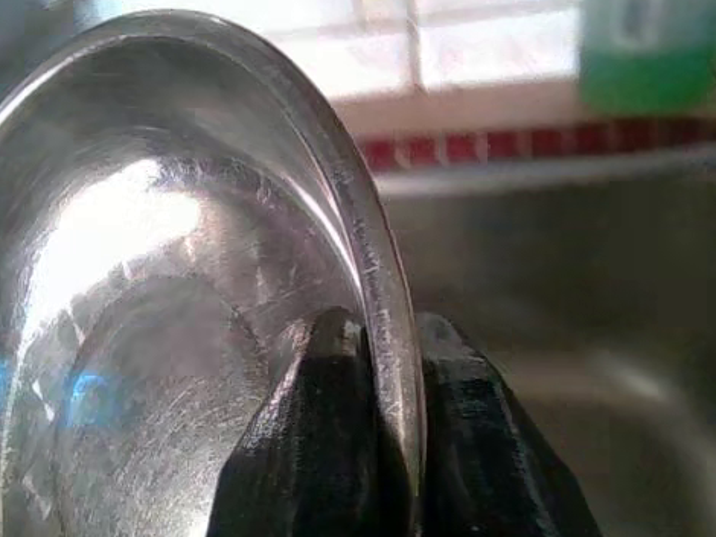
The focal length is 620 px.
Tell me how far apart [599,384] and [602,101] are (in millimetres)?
154

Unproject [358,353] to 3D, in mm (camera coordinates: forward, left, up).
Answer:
(76, 0, -11)

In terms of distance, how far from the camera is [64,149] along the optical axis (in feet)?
0.50

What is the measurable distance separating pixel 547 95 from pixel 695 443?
0.658 feet

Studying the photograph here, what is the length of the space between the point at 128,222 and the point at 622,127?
246 millimetres

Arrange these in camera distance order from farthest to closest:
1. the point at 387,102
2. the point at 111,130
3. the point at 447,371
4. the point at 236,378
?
1. the point at 387,102
2. the point at 111,130
3. the point at 236,378
4. the point at 447,371

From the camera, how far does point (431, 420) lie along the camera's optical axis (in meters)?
0.07

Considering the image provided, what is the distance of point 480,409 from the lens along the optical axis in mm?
68

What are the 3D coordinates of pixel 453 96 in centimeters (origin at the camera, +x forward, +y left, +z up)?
(36.5, -5.5, 10.2)

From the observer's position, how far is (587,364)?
34.9 centimetres

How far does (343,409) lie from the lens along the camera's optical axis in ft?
0.22

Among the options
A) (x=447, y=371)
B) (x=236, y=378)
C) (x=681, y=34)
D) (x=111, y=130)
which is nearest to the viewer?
(x=447, y=371)

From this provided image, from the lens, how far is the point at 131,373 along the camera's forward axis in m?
0.15

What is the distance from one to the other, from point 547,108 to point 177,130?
0.25 metres

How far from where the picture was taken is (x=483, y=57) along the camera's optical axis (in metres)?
0.36

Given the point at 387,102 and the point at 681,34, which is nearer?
the point at 681,34

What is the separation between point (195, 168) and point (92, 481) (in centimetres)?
8.3

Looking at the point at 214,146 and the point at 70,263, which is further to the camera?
the point at 70,263

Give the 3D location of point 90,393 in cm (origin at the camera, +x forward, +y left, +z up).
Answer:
(15.7, 7.2, -3.4)

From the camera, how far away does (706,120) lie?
0.974ft

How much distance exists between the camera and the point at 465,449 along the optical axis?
6.3 centimetres

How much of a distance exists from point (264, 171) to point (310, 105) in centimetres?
4.1

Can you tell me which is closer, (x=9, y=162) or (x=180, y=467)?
(x=180, y=467)
